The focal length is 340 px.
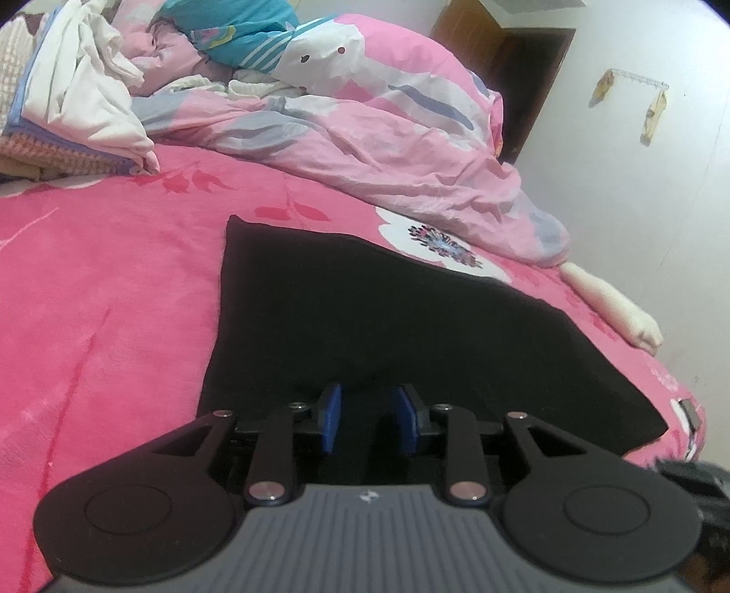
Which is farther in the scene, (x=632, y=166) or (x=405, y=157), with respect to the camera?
(x=632, y=166)

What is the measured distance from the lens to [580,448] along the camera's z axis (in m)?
0.072

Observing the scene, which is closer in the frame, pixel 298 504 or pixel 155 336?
pixel 298 504

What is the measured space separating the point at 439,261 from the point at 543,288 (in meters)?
0.288

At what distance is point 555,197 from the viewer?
5.622ft

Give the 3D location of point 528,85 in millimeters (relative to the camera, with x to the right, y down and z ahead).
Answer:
(1178, -1649, 1866)

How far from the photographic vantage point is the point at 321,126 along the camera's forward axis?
1.947 feet

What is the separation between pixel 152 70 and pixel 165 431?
798mm

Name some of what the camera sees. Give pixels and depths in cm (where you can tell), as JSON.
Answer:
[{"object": "pink bedsheet", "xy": [114, 274], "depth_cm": 17.2}, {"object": "rumpled pink quilt", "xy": [388, 137], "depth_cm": 64.3}, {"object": "black garment", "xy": [411, 319]}]

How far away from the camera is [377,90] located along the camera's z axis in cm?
72.9

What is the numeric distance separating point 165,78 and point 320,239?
650 millimetres

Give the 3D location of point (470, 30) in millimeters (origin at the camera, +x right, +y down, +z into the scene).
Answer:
(787, -2141, 1834)

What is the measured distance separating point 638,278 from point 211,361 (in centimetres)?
176.9

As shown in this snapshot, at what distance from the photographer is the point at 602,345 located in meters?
0.470

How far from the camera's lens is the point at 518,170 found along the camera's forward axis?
1.970 m

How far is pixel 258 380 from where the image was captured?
0.154 m

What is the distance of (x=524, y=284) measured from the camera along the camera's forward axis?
563mm

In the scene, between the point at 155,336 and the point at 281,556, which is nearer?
the point at 281,556
